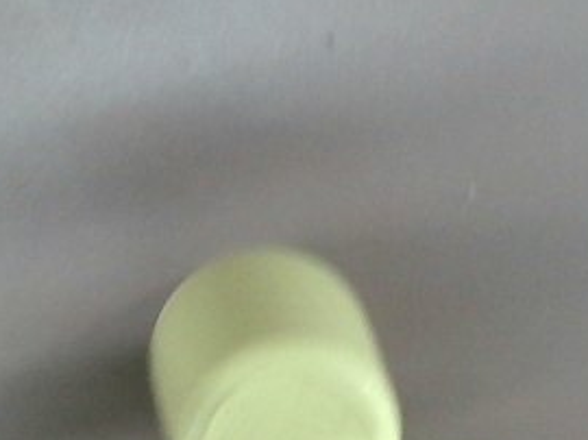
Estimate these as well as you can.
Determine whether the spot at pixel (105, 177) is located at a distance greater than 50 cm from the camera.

No

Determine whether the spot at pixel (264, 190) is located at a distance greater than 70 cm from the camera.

No

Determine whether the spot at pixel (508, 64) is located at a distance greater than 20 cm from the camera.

Yes

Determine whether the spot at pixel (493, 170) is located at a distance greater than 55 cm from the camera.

No

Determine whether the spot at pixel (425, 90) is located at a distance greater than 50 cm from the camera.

No

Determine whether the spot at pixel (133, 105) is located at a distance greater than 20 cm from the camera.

Yes

